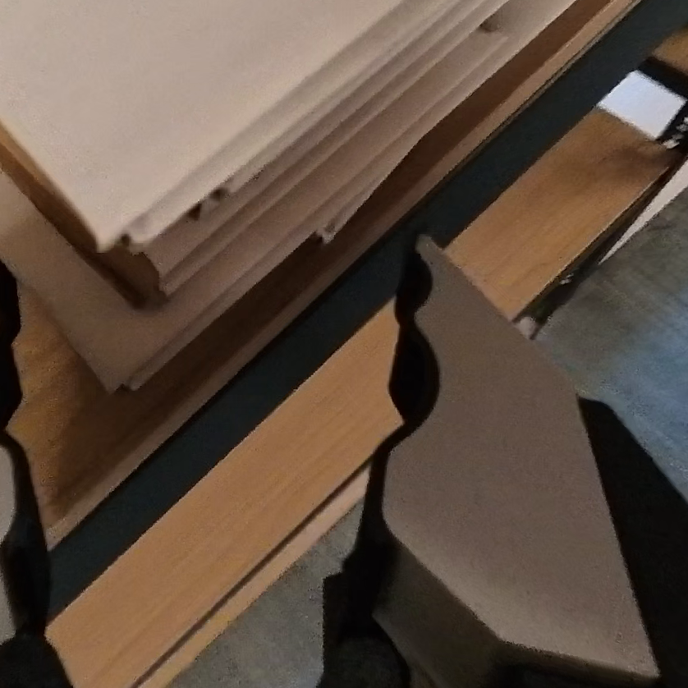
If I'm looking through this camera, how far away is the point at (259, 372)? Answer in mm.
approx. 164 millimetres
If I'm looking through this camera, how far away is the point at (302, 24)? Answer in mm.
approx. 85 millimetres
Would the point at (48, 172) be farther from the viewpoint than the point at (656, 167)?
no
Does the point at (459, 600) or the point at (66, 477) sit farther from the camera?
the point at (66, 477)
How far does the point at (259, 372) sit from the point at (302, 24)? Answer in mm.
approx. 95 millimetres
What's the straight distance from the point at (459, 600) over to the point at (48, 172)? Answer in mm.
approx. 66 millimetres
